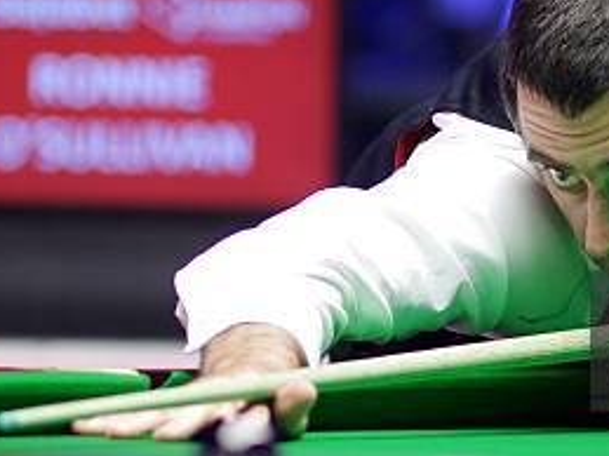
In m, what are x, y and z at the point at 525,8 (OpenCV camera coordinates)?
(0.27, -0.27, 6.01)

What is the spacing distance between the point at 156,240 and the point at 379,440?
973cm

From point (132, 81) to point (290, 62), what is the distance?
17.8 inches

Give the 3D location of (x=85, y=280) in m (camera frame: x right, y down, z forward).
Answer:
(-0.65, 0.16, 14.83)

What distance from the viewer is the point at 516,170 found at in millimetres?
6229

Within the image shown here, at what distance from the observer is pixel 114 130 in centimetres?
1413

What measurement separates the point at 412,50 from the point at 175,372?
9891 mm

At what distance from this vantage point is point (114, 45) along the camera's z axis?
14.1 meters

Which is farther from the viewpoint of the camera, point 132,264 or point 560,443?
point 132,264

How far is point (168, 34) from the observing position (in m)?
14.1

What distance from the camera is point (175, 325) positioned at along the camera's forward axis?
14380mm

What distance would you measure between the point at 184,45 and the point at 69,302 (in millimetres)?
1095

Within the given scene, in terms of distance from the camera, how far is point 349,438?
16.4 feet

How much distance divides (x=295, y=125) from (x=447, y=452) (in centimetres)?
936

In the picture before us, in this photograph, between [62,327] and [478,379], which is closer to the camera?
[478,379]

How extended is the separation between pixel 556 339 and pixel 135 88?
28.3 feet

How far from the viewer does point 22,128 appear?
1420 centimetres

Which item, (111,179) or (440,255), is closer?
(440,255)

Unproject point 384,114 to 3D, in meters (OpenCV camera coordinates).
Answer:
(0.25, -0.35, 15.24)

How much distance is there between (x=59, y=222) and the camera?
559 inches

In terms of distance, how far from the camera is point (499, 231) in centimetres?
605
